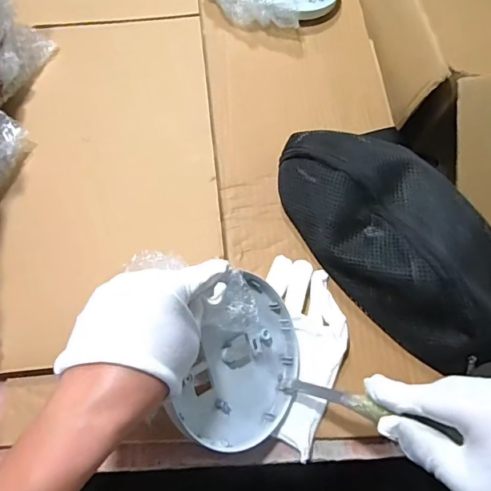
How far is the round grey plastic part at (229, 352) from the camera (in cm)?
37.1
